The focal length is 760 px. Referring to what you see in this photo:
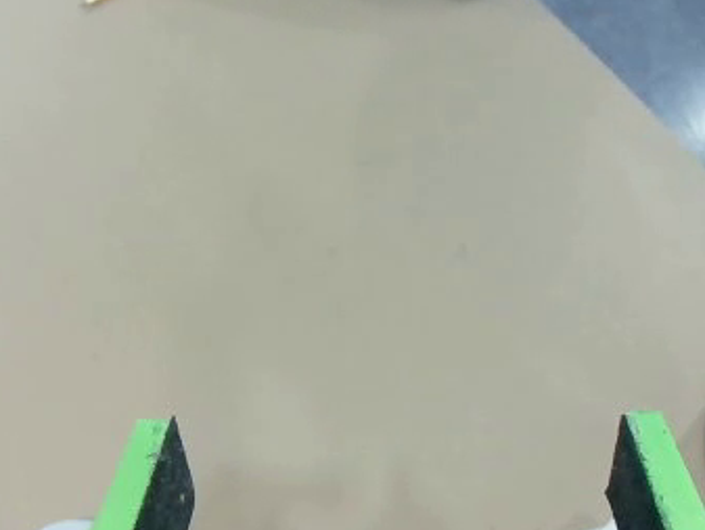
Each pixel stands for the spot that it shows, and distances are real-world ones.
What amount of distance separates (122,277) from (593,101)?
14.71 inches

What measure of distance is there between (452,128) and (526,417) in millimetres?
212

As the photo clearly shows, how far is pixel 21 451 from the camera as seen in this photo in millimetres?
436

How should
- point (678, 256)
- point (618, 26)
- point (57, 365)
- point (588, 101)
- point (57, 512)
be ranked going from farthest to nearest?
point (618, 26) > point (588, 101) > point (678, 256) > point (57, 365) > point (57, 512)

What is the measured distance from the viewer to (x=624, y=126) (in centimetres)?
56.0

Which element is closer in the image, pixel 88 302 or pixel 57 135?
pixel 88 302

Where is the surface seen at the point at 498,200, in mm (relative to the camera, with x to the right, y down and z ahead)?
(103, -45, 526)

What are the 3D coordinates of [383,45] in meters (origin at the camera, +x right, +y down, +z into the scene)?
(0.022, -0.166, 0.557)

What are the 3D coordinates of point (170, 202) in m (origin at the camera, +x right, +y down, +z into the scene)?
(-0.122, -0.041, 0.499)

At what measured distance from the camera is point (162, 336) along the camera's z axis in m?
0.471

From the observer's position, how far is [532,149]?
54.3 cm

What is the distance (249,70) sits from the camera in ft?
1.763

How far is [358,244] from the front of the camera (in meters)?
0.505

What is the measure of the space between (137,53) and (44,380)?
0.243 metres

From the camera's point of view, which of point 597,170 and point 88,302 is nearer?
point 88,302

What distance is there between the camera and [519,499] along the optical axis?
1.515ft

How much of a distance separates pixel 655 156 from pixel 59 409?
468 mm

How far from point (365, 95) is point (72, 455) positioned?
31.9cm

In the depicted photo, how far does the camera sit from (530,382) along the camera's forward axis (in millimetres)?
487

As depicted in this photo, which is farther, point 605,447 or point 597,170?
point 597,170

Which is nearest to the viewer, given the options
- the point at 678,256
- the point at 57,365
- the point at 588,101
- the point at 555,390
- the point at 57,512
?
the point at 57,512

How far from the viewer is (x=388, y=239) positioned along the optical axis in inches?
19.99

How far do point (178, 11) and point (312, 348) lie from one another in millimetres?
275
